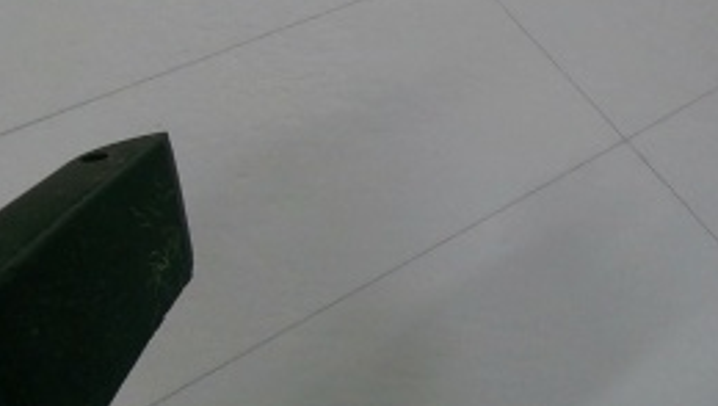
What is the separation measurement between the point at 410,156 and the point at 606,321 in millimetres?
73

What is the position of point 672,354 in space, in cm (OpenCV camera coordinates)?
(8.1, 4.0, 14.6)

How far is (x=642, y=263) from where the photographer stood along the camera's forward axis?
0.521ft

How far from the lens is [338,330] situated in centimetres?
15.4

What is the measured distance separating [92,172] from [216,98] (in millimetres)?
118

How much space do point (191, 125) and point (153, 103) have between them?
1.5 cm

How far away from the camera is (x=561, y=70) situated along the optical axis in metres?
0.194

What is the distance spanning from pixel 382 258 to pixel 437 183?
29mm

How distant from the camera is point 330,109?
189 mm

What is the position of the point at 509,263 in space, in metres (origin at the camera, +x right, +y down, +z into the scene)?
(0.041, 0.017, 0.161)

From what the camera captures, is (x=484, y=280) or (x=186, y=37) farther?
(x=186, y=37)

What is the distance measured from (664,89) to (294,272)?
13.4 centimetres

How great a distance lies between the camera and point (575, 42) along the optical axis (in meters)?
0.200

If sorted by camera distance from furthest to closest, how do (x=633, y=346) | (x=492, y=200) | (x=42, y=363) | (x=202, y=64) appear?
(x=202, y=64) > (x=492, y=200) > (x=633, y=346) > (x=42, y=363)

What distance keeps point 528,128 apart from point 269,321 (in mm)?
96

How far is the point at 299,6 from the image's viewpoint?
0.691 feet

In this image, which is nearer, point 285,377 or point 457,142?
point 285,377

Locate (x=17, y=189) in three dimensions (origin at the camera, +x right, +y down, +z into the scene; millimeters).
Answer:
(-91, -4, 177)

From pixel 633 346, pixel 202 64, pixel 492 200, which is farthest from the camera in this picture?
pixel 202 64

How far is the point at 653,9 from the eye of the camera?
207 mm

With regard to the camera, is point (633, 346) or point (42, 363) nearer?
point (42, 363)

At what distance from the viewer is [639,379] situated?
143mm

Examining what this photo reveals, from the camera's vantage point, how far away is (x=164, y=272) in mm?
87
